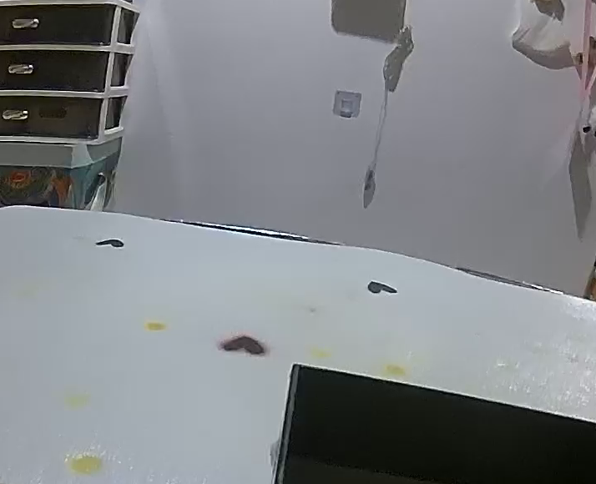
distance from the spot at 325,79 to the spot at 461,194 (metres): 0.39
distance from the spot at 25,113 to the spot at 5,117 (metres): 0.04
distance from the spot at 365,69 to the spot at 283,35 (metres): 0.19
